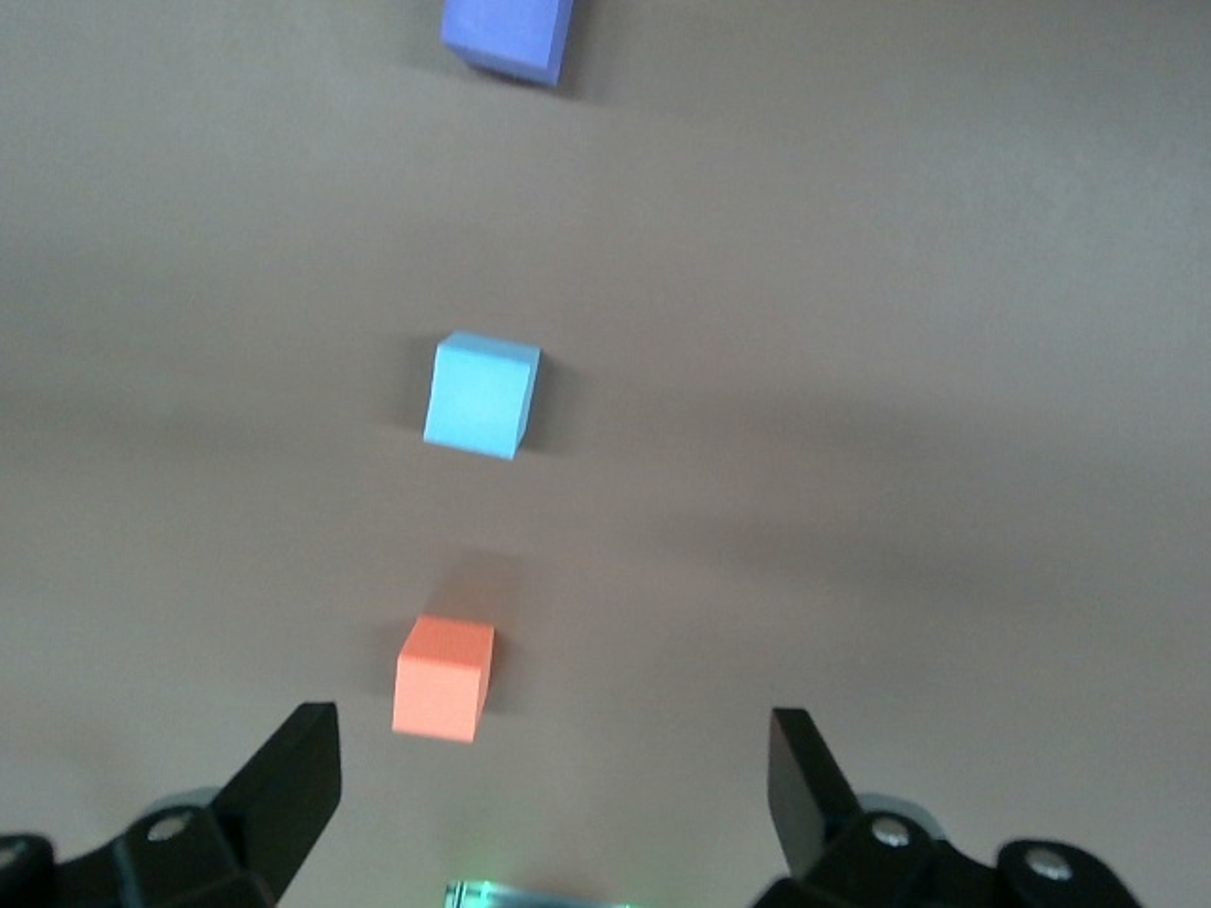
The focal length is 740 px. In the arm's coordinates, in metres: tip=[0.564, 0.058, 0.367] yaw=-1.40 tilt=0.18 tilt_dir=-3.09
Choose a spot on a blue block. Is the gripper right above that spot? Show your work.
Blue block: pixel (485, 377)
Spot straight below the gripper: (600, 388)
Offset right in the picture ≈ -0.070 m
Offset up in the picture ≈ 0.019 m
Picture right, in the arm's axes = (cos(yaw), sin(yaw)) = (cos(-1.40), sin(-1.40)) = (0.170, -0.985)
Picture up, in the arm's axes = (-sin(yaw), cos(yaw)) = (0.985, 0.170)
Move = offset right * picture right + offset up * picture up = -0.070 * (0.170, -0.985) + 0.019 * (0.985, 0.170) = (0.007, 0.072) m
Target = tip + move = (0.564, 0.058) + (0.007, 0.072) = (0.571, 0.130) m
Distance to move = sqrt(0.007^2 + 0.072^2) = 0.072 m
Lined up (within 0.02 m)? 0.072 >= 0.02, so no
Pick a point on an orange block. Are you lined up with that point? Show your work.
Orange block: pixel (443, 663)
Spot straight below the gripper: (600, 388)
Offset right in the picture ≈ -0.114 m
Offset up in the picture ≈ -0.189 m
Picture right, in the arm's axes = (cos(yaw), sin(yaw)) = (cos(-1.40), sin(-1.40)) = (0.170, -0.985)
Picture up, in the arm's axes = (-sin(yaw), cos(yaw)) = (0.985, 0.170)
Move = offset right * picture right + offset up * picture up = -0.114 * (0.170, -0.985) + (-0.189) * (0.985, 0.170) = (-0.206, 0.080) m
Target = tip + move = (0.564, 0.058) + (-0.206, 0.080) = (0.358, 0.138) m
Distance to move = sqrt((-0.206)^2 + 0.080^2) = 0.221 m
Lined up (within 0.02 m)? 0.221 >= 0.02, so no
